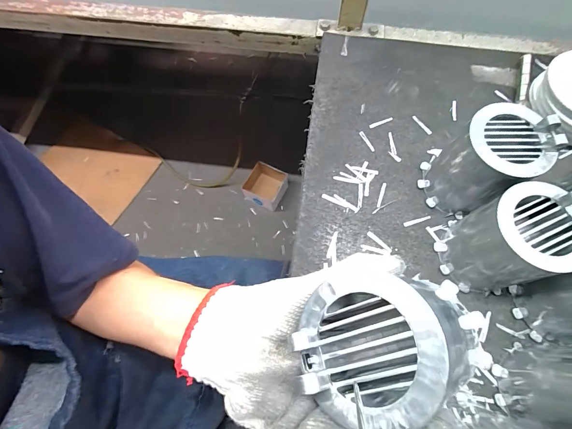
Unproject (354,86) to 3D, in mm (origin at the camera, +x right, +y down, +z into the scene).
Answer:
(107, -200, 484)

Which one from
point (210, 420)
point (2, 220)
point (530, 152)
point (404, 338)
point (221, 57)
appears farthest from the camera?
point (221, 57)

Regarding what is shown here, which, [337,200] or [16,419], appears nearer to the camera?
[16,419]

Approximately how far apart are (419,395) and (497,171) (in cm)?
25.3

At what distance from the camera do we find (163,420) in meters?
0.378

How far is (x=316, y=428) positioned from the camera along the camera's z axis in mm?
180

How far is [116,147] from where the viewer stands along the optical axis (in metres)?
1.346

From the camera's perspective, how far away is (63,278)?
25.2cm

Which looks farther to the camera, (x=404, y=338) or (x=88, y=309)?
(x=88, y=309)

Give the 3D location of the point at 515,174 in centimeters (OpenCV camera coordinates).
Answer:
(22.7, -4.0, 30.8)

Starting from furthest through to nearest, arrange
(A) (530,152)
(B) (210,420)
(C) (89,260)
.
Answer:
(B) (210,420) > (A) (530,152) > (C) (89,260)

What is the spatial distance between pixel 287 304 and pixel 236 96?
1.196 m

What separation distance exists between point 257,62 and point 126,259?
1.380 metres

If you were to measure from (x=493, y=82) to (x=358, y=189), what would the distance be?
0.287 meters

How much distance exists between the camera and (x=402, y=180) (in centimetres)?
42.9

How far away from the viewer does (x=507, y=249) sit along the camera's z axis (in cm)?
28.6

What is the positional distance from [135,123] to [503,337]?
144.8 cm

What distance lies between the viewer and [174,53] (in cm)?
155.2

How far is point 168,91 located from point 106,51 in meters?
0.658

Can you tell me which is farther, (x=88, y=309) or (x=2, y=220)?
(x=88, y=309)

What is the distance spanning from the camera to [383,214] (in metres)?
0.410

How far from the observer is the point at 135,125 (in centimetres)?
135.6

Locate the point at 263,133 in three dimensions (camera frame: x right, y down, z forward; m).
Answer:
(-0.097, -0.350, 1.338)
